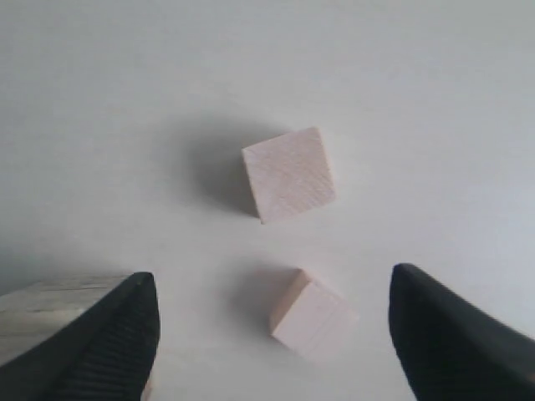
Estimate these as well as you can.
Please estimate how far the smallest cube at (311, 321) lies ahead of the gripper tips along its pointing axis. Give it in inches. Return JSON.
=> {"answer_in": 4.2}
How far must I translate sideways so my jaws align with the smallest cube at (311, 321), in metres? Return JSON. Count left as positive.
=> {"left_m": -0.028}
